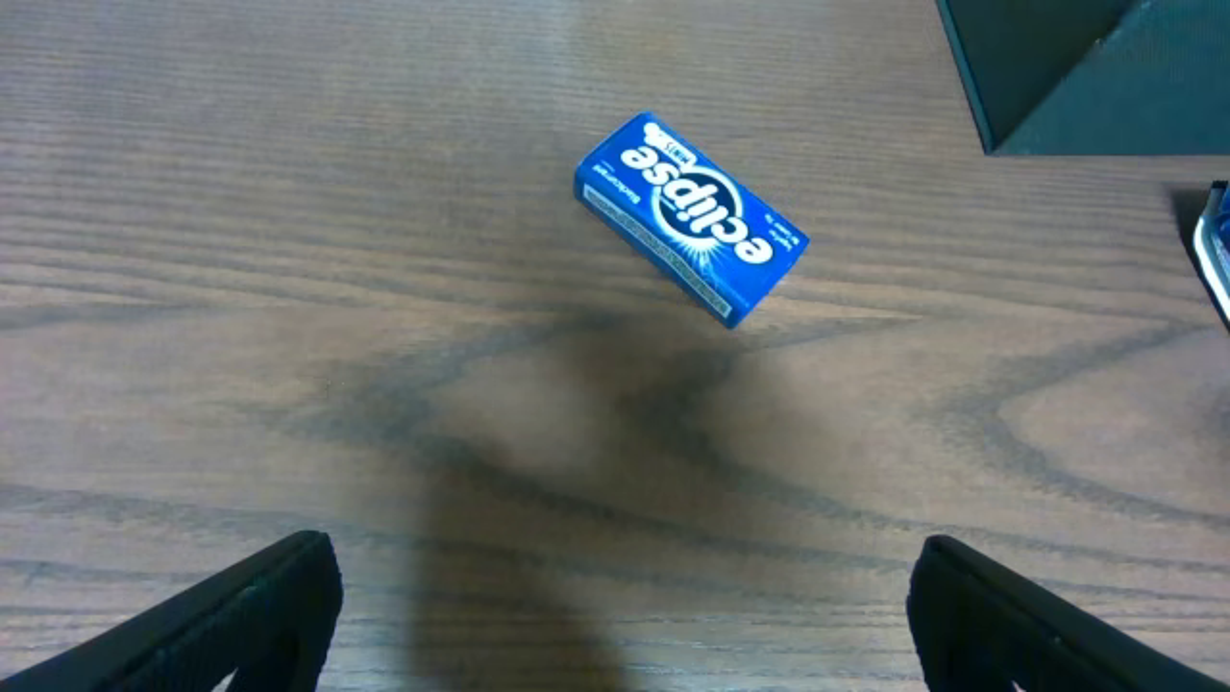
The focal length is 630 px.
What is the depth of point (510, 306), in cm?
21.8
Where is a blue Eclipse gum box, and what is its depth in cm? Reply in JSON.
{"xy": [681, 210], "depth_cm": 20.9}
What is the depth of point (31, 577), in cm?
17.7
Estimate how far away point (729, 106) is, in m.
0.256
